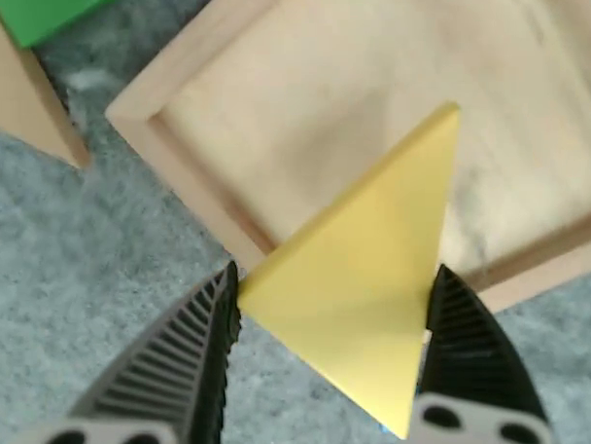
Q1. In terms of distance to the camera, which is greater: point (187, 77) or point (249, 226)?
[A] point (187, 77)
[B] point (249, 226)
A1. [B] point (249, 226)

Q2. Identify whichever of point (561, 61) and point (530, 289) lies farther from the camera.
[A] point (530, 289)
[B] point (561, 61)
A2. [A] point (530, 289)

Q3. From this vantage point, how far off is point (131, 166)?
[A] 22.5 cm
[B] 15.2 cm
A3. [B] 15.2 cm

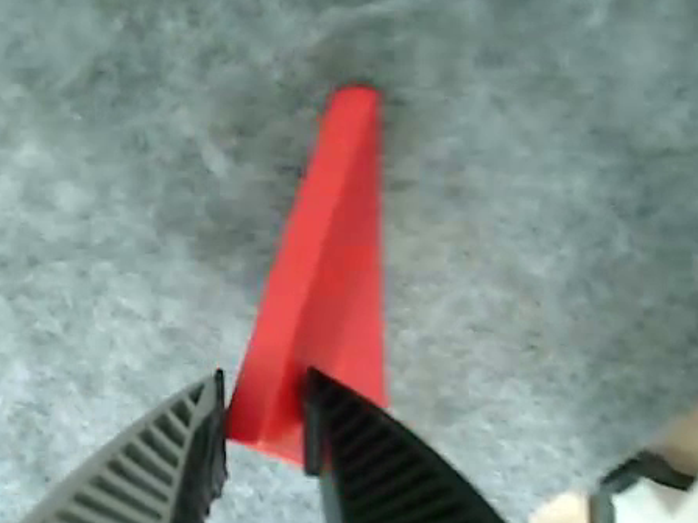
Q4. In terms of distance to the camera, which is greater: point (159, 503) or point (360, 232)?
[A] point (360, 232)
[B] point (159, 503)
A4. [A] point (360, 232)

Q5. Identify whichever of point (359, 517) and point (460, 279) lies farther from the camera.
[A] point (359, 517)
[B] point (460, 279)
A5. [B] point (460, 279)

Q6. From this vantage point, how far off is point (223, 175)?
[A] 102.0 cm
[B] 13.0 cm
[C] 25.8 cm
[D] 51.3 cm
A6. [B] 13.0 cm

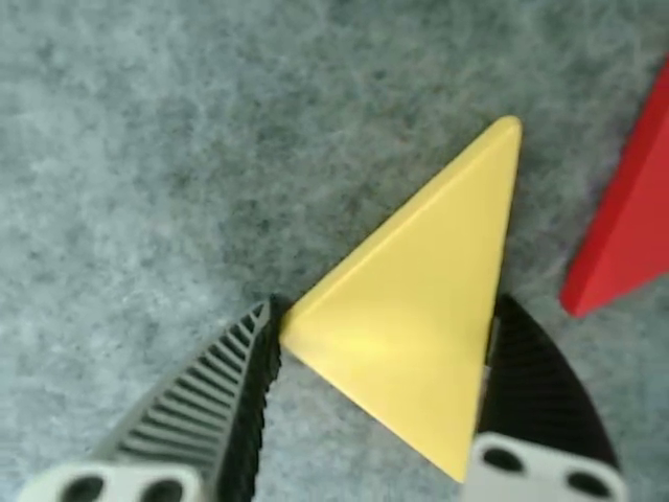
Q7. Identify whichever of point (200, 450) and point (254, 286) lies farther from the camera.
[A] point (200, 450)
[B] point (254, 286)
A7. [B] point (254, 286)

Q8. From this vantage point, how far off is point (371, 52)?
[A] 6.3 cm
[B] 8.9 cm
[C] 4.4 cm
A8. [B] 8.9 cm

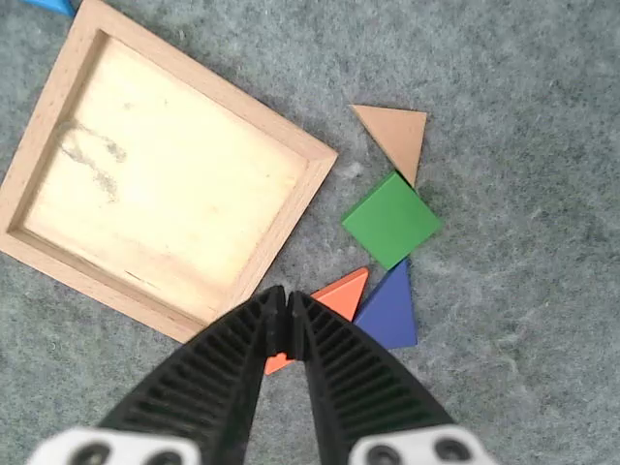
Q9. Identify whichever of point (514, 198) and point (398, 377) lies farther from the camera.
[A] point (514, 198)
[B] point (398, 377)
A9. [A] point (514, 198)

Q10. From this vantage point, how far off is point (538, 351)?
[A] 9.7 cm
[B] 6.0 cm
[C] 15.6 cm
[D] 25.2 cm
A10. [D] 25.2 cm

